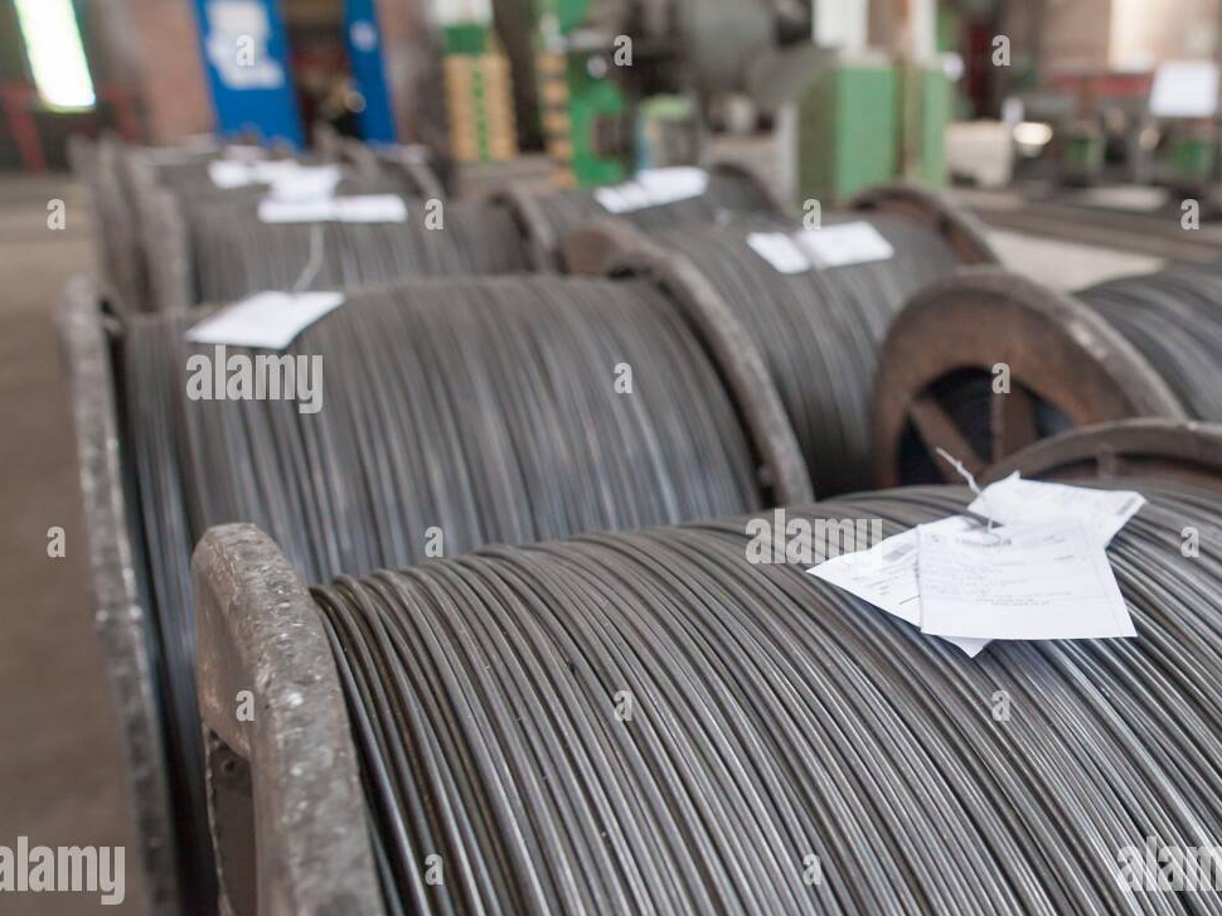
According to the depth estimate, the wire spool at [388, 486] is 1.5 metres from the camera.
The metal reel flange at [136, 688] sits 1.2 metres from the camera.
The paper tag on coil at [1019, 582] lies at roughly 1.1 metres from the camera.
